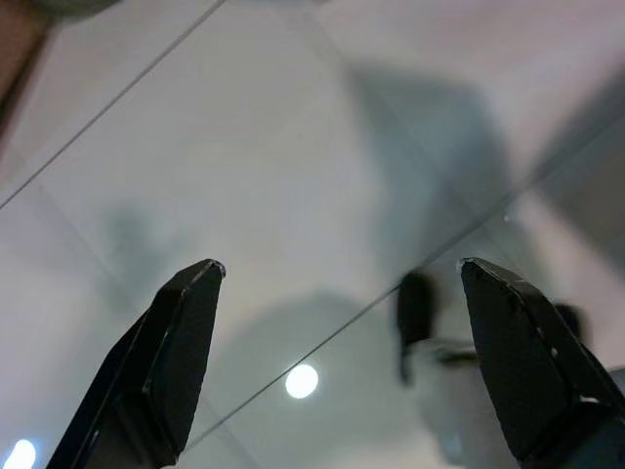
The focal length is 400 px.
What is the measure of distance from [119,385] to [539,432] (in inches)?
3.03

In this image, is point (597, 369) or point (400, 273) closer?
point (597, 369)

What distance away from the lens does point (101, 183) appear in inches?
29.25

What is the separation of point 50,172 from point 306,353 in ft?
1.920

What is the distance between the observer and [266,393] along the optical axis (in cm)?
65.7

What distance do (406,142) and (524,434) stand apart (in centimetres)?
63.4

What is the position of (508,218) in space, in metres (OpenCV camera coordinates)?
(0.306, -0.024, 0.632)

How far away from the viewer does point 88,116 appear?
29.44 inches

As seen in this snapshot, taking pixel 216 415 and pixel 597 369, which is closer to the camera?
pixel 597 369

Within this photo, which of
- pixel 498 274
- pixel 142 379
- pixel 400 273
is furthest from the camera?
pixel 400 273

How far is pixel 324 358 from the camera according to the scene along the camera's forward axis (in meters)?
0.646

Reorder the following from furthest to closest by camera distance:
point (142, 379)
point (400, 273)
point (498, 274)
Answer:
1. point (400, 273)
2. point (498, 274)
3. point (142, 379)

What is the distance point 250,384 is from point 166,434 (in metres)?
0.651

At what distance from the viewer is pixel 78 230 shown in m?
0.746

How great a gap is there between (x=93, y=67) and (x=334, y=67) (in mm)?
462

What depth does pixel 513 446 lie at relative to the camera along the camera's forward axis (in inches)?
3.29

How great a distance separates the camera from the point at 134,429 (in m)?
0.070

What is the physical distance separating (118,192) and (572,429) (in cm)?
79.8

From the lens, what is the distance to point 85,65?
75.4cm

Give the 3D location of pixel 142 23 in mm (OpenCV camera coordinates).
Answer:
(-325, -391, 738)

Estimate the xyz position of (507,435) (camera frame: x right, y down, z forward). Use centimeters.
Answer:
(4.2, 4.4, 8.6)

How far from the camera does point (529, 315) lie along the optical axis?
0.260 feet

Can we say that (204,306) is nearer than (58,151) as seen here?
Yes
